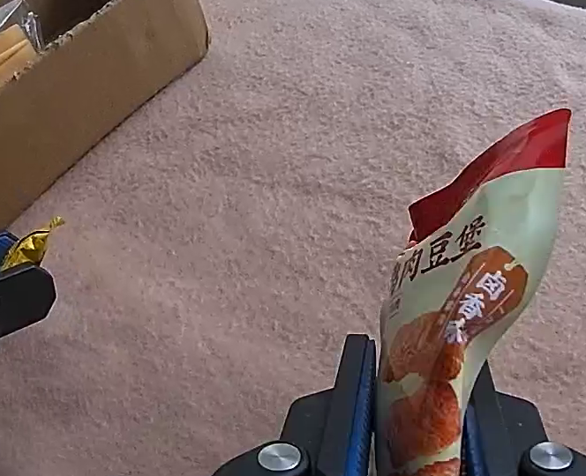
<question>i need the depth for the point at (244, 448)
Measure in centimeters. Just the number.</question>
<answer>16.1</answer>
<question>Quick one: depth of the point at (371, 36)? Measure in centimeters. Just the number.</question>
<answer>26.4</answer>
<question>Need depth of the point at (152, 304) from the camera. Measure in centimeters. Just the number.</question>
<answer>20.2</answer>
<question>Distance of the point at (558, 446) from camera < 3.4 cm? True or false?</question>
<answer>false</answer>
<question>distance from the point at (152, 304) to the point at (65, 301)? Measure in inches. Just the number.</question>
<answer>1.7</answer>
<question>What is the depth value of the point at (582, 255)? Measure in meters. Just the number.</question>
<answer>0.166</answer>
